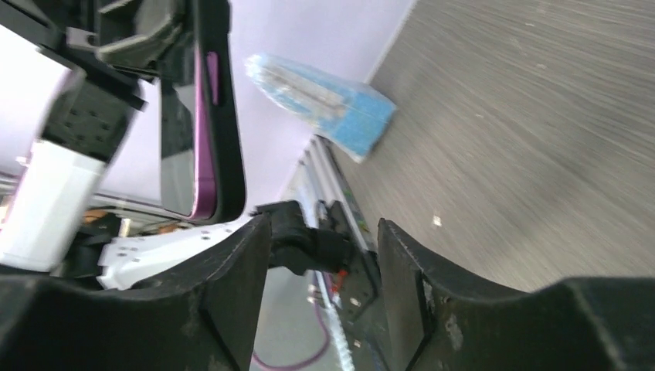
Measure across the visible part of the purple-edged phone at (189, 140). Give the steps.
Actual size ≈ 7.1 cm
Opposite edges: (189, 34), (189, 219)
Size in pixels = 219 − 34 = 185 px
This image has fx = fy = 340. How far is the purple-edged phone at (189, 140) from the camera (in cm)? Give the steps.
Depth = focal length × actual size ÷ size in pixels = 340 × 7.1 ÷ 185 = 13.0 cm
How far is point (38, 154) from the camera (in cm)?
28.8
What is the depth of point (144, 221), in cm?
73.4
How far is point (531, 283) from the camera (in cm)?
28.0
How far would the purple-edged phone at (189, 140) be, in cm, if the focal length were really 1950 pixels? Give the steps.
Depth = focal length × actual size ÷ size in pixels = 1950 × 7.1 ÷ 185 = 74.8 cm
